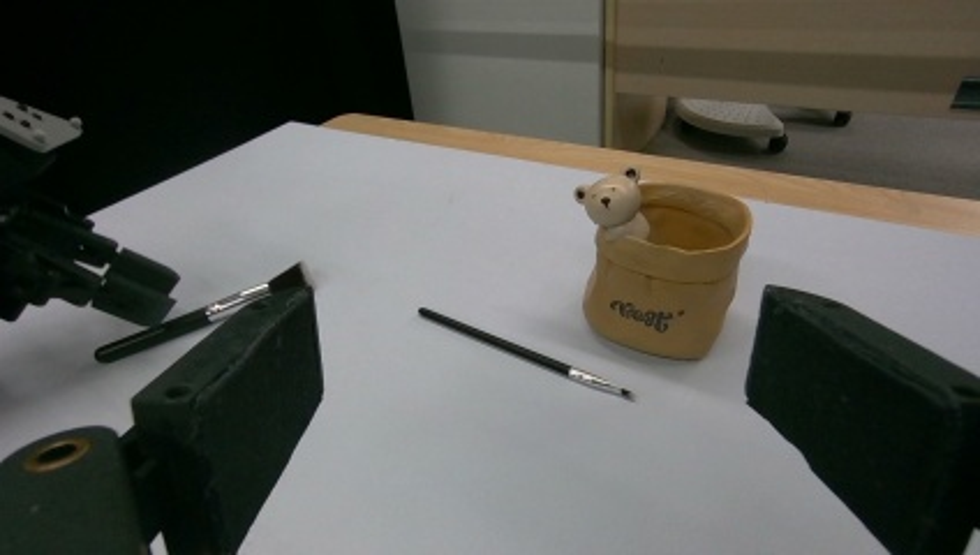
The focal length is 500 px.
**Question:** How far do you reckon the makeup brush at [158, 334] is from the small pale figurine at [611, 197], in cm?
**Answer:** 31.7 centimetres

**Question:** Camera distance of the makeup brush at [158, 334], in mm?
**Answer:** 348 millimetres

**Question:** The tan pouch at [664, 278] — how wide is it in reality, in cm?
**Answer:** 7.3 centimetres

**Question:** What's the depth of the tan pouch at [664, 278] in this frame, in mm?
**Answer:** 250 millimetres

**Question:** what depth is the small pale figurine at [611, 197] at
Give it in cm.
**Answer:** 24.4 centimetres

